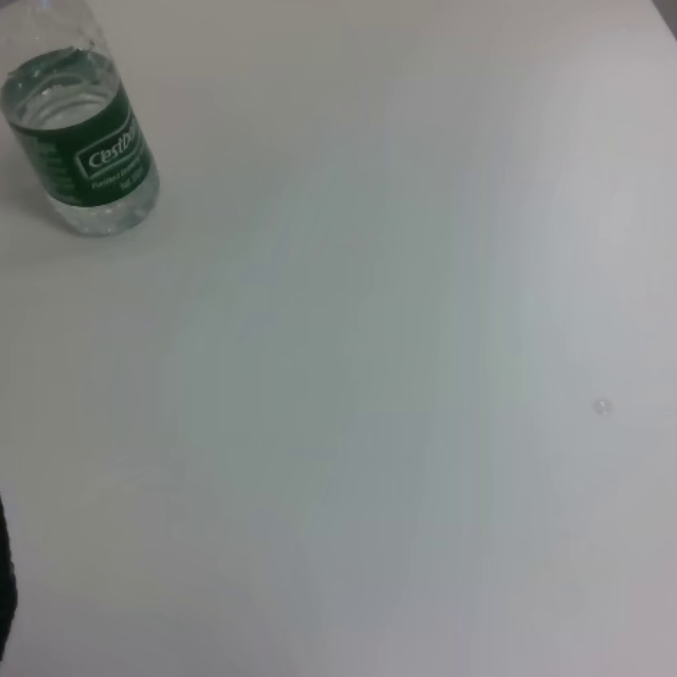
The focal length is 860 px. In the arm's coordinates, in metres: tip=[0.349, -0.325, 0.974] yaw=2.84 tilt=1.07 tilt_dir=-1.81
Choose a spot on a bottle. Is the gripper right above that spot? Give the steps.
Bottle: at (74, 139)
Where the gripper would land: below the image
Gap right in the image ≈ -0.147 m
Gap up in the image ≈ 0.285 m
Image right, in the arm's axes = (cos(yaw), sin(yaw)) = (cos(2.84), sin(2.84)) = (-0.955, 0.297)
Image up, in the arm's axes = (-sin(yaw), cos(yaw)) = (-0.297, -0.955)
Move = gap right × image right + gap up × image up = -0.147 × (-0.955, 0.297) + 0.285 × (-0.297, -0.955) = (0.056, -0.316) m
Goal = tip + move = (0.349, -0.325) + (0.056, -0.316) = (0.405, -0.641) m
Length of the move = √(0.056² + (-0.316)²) = 0.321 m
Lined up (within 0.02 m)? 0.321 ≥ 0.02, so no
